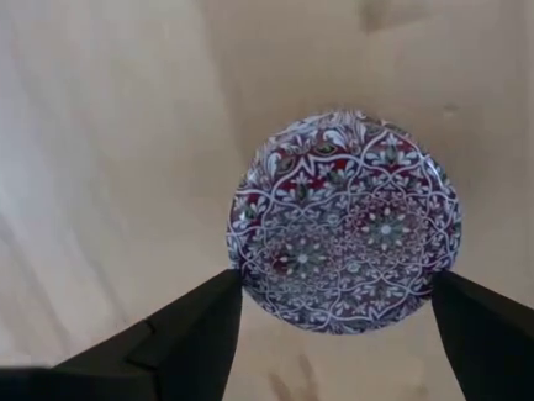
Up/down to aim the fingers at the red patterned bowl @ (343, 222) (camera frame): Up.
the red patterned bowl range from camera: 4 inches.
